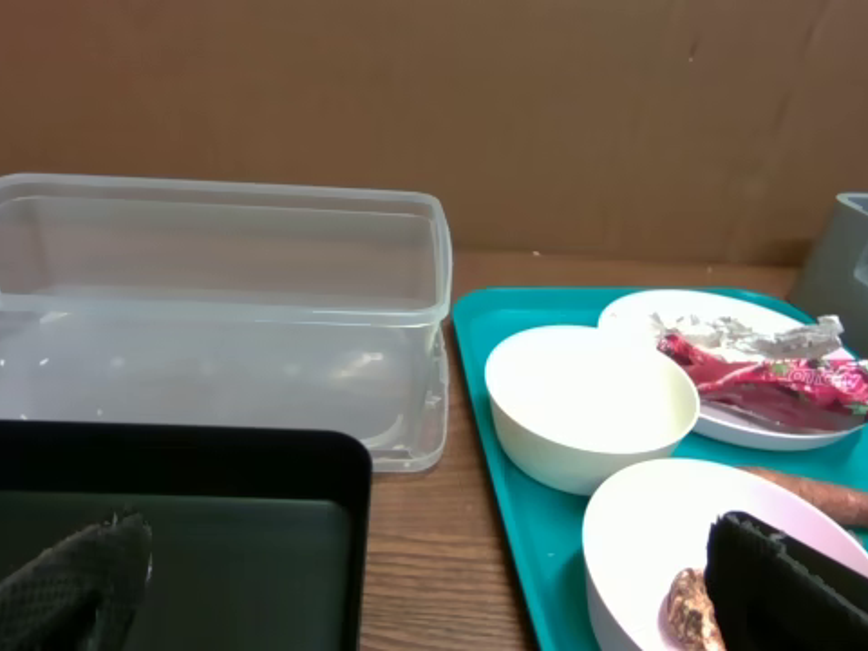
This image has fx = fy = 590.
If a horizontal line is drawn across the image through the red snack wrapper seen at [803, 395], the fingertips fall below it.
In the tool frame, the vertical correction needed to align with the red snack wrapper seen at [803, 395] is 11.1 cm down.
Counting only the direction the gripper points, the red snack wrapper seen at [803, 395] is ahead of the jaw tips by 21.5 cm.
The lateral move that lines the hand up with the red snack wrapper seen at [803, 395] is 21.5 cm to the right.
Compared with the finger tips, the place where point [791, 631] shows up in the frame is lower.
